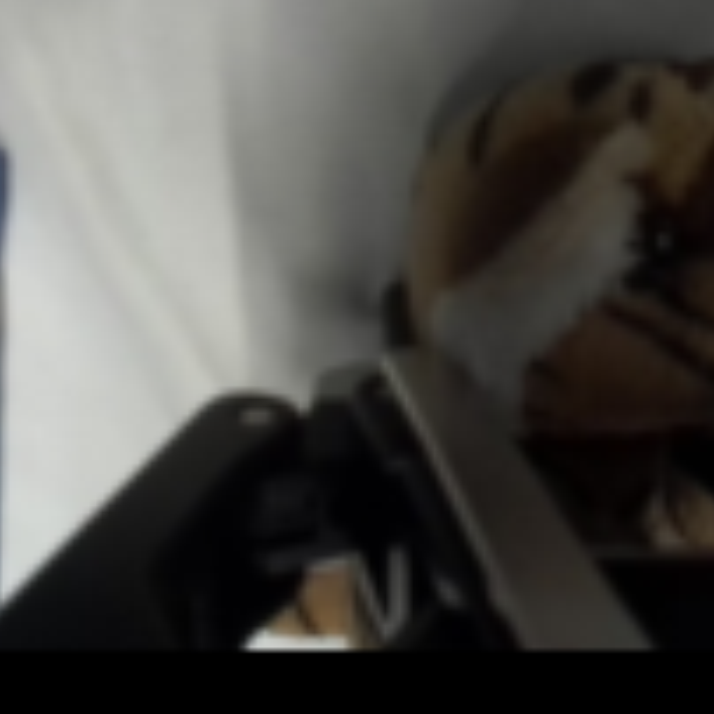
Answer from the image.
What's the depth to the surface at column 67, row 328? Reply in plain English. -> The range from the camera to the surface at column 67, row 328 is 6.3 inches.
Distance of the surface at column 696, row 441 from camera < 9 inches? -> yes
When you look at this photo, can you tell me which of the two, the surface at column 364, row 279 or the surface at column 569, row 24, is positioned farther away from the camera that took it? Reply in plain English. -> Of the surface at column 364, row 279 and the surface at column 569, row 24, the one farther from the camera is the surface at column 364, row 279.
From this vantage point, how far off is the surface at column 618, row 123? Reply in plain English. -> In camera coordinates, the surface at column 618, row 123 has a depth of 4.1 inches.
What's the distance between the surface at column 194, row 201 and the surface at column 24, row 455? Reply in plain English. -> The 3D distance between the surface at column 194, row 201 and the surface at column 24, row 455 comes to 2.7 inches.
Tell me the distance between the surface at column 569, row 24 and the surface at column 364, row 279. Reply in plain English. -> Taking depth into account, the surface at column 569, row 24 and the surface at column 364, row 279 are 2.1 inches apart.
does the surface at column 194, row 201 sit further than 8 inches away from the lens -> no
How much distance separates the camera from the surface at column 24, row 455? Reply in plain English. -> Seen from the camera, the surface at column 24, row 455 lies at a depth of 7.0 inches.
